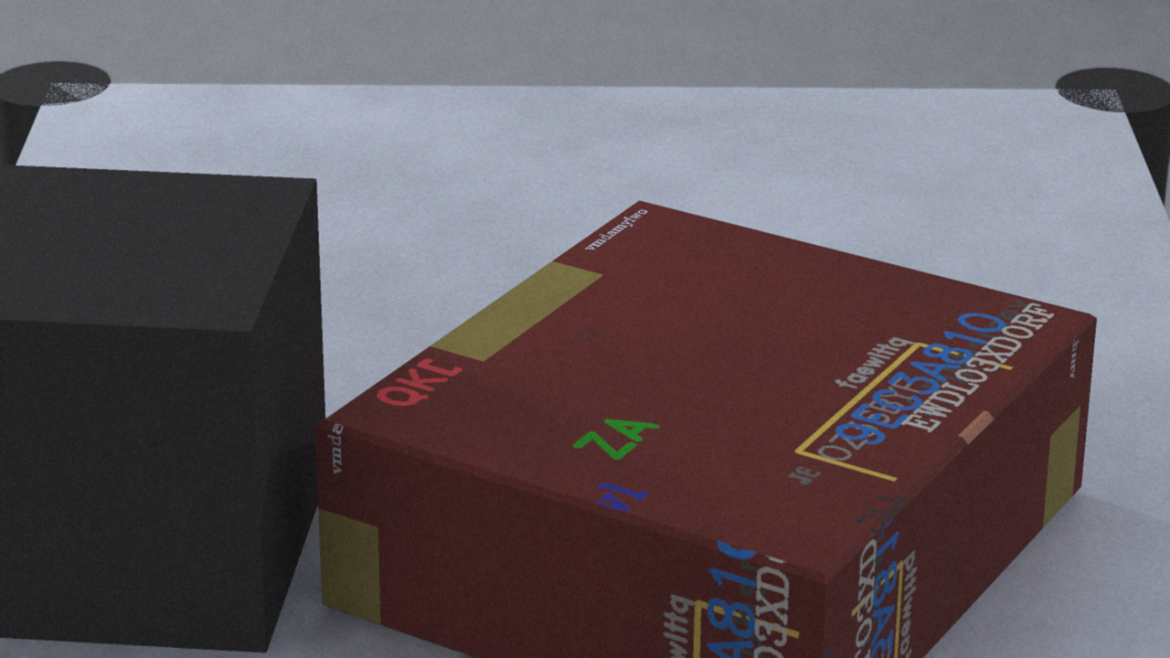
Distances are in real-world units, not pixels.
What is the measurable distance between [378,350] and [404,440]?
0.274ft

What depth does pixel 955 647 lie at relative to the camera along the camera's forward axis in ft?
1.255

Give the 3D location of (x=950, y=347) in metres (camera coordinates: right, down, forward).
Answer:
(0.048, 0.002, 0.396)

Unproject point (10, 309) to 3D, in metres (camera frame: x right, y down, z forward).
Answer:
(-0.070, -0.002, 0.365)

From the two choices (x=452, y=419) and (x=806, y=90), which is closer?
(x=452, y=419)

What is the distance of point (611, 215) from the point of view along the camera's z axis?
0.500m

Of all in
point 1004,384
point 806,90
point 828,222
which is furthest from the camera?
point 806,90

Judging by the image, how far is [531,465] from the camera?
36.7 centimetres

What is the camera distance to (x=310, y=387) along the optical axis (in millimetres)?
403

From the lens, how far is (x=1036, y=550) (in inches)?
15.91

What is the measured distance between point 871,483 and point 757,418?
2.1 cm

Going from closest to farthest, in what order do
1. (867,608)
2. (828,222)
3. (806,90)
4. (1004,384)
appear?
1. (867,608)
2. (1004,384)
3. (828,222)
4. (806,90)

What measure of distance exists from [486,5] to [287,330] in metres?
3.234

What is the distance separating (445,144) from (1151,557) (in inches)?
6.71

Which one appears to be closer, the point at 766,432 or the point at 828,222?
the point at 766,432

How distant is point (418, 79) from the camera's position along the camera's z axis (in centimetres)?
338.4

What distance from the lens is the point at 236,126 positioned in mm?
532

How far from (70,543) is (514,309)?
0.069 meters

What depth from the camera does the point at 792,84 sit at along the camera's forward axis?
3.378m

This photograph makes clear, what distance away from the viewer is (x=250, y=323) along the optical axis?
1.187 ft

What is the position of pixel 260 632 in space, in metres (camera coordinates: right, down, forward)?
(-0.041, 0.038, 0.379)

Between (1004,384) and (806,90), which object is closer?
(1004,384)

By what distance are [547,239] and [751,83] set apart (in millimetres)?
2907
